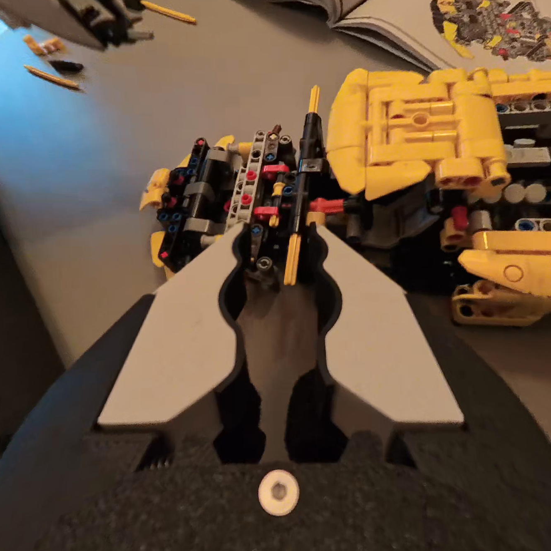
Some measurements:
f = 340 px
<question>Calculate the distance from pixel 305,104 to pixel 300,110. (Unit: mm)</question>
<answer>Just about 7 mm.</answer>
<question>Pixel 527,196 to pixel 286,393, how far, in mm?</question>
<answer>Close to 134 mm.</answer>
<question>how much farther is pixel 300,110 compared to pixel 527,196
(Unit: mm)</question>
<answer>Pixel 300,110 sits 102 mm further back.</answer>
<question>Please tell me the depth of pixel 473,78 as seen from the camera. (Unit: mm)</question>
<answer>It's about 132 mm away.</answer>
